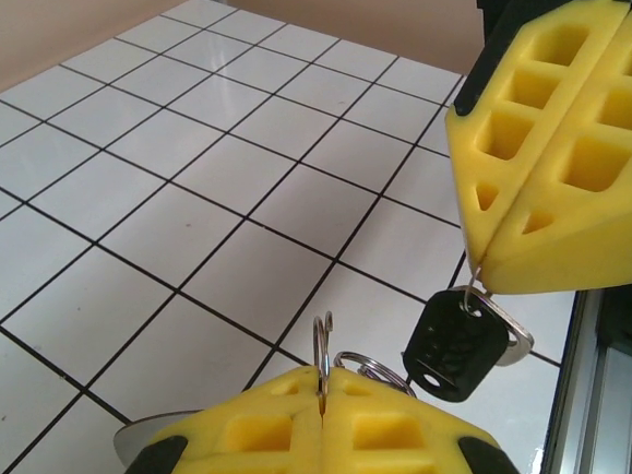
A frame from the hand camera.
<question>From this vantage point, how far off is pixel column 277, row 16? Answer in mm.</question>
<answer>around 783 mm</answer>
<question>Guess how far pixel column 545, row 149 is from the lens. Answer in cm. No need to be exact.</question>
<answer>around 9 cm</answer>
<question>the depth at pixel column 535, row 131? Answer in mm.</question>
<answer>around 92 mm</answer>
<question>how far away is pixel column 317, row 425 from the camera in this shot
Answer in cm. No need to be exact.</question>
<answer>around 7 cm</answer>
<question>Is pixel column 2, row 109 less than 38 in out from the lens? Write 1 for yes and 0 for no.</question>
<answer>1</answer>
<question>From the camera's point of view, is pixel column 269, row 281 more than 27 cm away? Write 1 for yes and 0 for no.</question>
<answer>1</answer>
